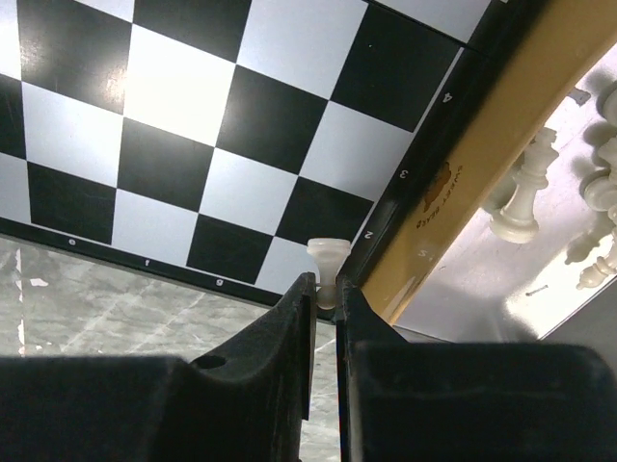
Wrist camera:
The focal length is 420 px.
How far does the camera sit from pixel (485,19)?
A. 120 mm
B. 447 mm
C. 62 mm
D. 231 mm
A. 120 mm
What's the z-distance of pixel (238,106) from the camera?
A. 220 mm
B. 143 mm
C. 339 mm
B. 143 mm
Pixel (559,311) vs pixel (266,328), which is nearer the lens?
A. pixel (266,328)
B. pixel (559,311)
A. pixel (266,328)
Let me know how far beyond pixel (155,131) pixel (561,268) sits along the viewing direction.
A. 45 mm
B. 64 mm
A. 45 mm
Report the depth value at pixel (504,282).
A. 317 mm
B. 205 mm
C. 491 mm
B. 205 mm
need distance pixel (561,268) to pixel (485,19)
A. 214 mm
B. 133 mm
B. 133 mm
What's the as-the-crow-flies distance from pixel (559,311) to pixel (504,282)?
A. 8 mm
B. 41 mm
C. 14 mm
D. 24 mm
B. 41 mm
